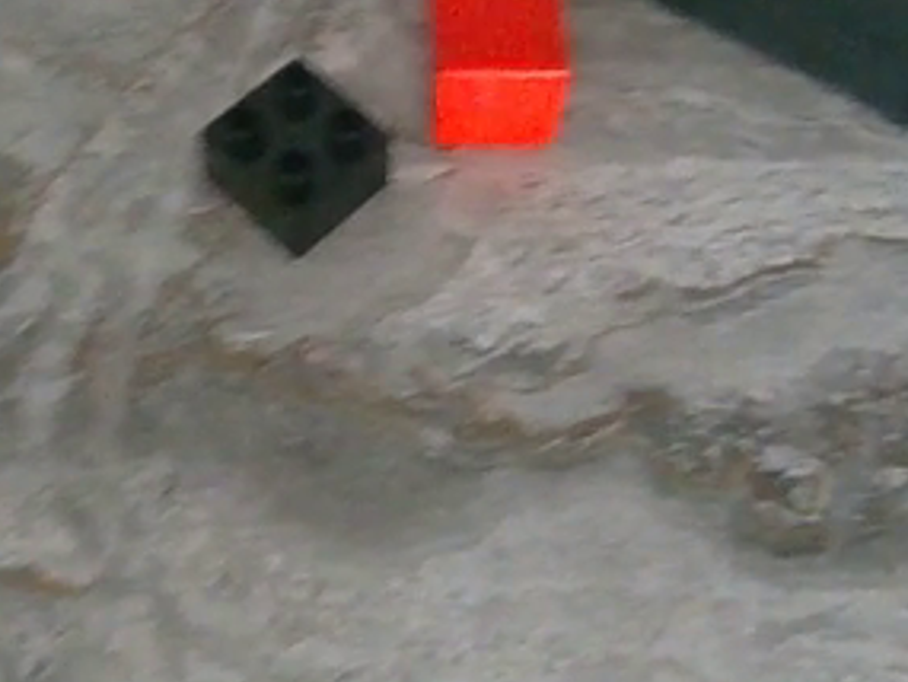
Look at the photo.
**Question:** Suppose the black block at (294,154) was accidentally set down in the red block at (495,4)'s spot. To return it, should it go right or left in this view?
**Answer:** left

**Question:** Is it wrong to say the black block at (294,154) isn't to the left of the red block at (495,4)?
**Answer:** yes

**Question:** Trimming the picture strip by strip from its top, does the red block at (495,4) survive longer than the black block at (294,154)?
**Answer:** no

